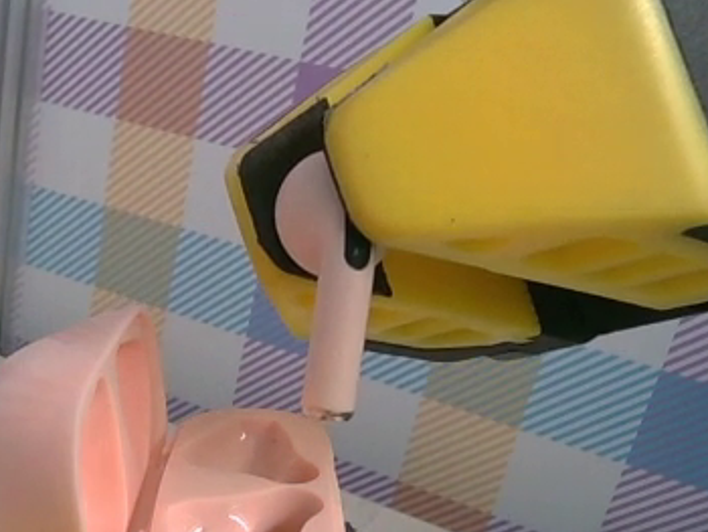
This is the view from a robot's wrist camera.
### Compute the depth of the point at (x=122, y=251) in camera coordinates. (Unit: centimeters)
79

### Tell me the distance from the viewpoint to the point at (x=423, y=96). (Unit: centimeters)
8

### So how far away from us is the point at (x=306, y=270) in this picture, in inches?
4

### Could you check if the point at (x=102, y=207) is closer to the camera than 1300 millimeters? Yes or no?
Yes

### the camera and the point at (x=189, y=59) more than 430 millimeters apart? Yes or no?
Yes

